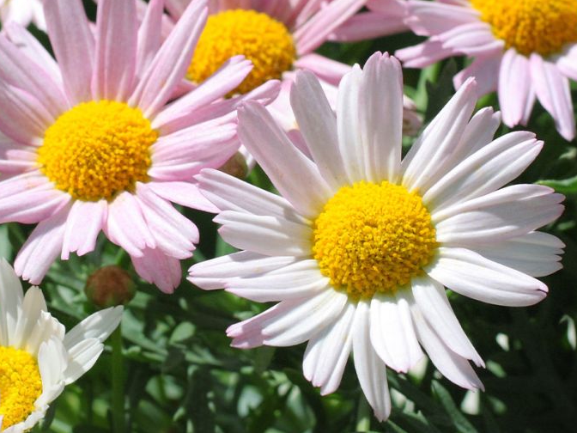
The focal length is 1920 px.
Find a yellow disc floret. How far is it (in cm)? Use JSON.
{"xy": [373, 238], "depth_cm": 24.8}
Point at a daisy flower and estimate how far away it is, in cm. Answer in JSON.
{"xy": [379, 230], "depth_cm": 24.8}
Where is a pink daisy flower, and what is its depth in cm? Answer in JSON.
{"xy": [91, 131], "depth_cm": 26.9}
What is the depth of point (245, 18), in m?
0.29
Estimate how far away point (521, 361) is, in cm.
27.8
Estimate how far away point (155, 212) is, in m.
0.26
